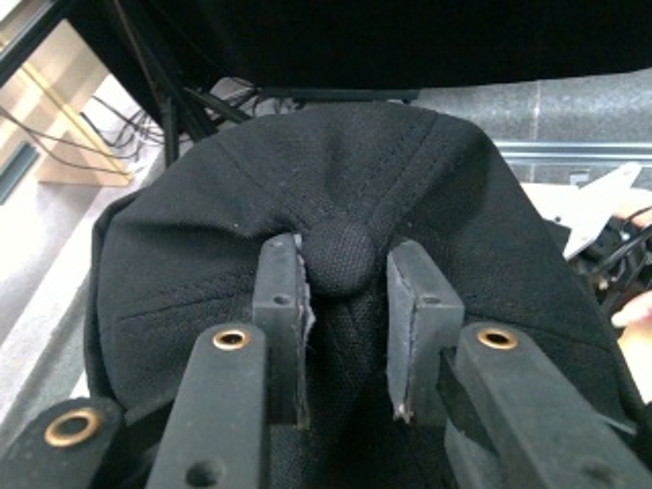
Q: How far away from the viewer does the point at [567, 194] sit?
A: 0.526 m
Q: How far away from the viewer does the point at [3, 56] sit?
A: 0.964 m
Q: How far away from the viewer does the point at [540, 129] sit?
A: 1.370 m
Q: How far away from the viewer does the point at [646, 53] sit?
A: 1.165 m
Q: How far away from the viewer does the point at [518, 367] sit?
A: 0.066 m
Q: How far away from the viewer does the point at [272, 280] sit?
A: 0.086 m
